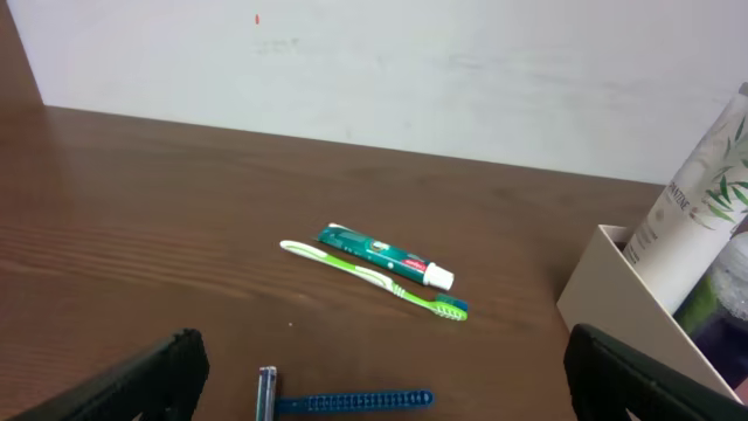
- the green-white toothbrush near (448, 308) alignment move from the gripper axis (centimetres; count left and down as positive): [-6, 14]
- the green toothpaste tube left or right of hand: right
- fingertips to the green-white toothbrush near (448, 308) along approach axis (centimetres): 18
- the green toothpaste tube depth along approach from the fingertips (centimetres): 23
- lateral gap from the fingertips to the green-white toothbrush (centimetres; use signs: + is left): -6
